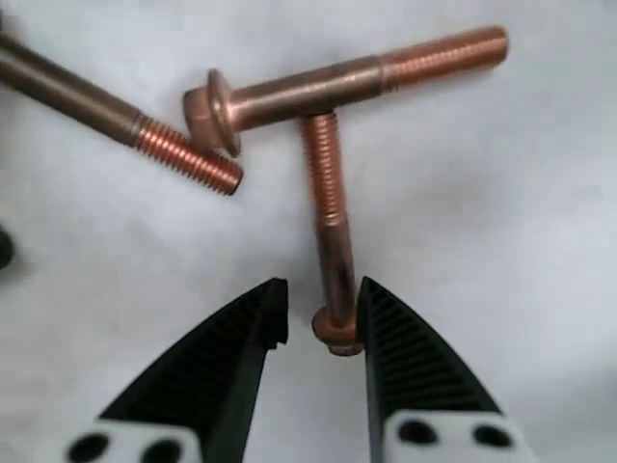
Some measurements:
How far into the scene is the surface at column 228, row 428, counting from the camera?
A) 86 millimeters
B) 169 millimeters

A

Distance between the surface at column 416, row 137 and the surface at column 357, row 123 please

18 millimeters

Is the separation between the surface at column 246, row 198 and the camera under 200 millimeters?
A) Yes
B) No

A

From where this photo was taken, how far away is the surface at column 459, row 14?
A) 54 millimeters
B) 110 millimeters

B

distance from camera to the surface at column 388, row 147?
A) 467 millimeters
B) 899 millimeters
C) 126 millimeters
D) 242 millimeters

C

Could you tell me how far apart the surface at column 449, row 332 and the surface at column 459, row 14 really are?
A) 105 millimeters
B) 402 millimeters
C) 205 millimeters

A

how far between the surface at column 246, row 198 and the surface at column 388, row 147
A) 67 millimeters
B) 45 millimeters
C) 20 millimeters
D) 30 millimeters

B

